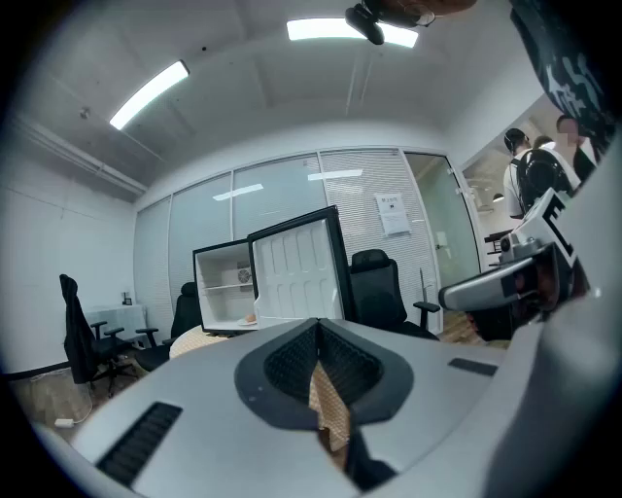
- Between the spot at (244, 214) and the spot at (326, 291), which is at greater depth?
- Of the two, the spot at (244, 214) and the spot at (326, 291), the farther is the spot at (244, 214).
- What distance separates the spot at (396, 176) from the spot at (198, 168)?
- A straight line from the spot at (396, 176) to the spot at (198, 168) would be 268 cm long.
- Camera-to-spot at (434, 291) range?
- The picture puts the spot at (434, 291) at a depth of 133 cm.
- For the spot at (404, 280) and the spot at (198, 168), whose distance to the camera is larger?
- Depth comparison of the spot at (404, 280) and the spot at (198, 168): the farther is the spot at (198, 168).
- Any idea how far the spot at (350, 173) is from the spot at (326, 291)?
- The 3D distance between the spot at (350, 173) and the spot at (326, 291) comes to 152 cm.
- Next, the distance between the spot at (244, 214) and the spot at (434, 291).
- Taking depth into account, the spot at (244, 214) and the spot at (434, 291) are 230 cm apart.
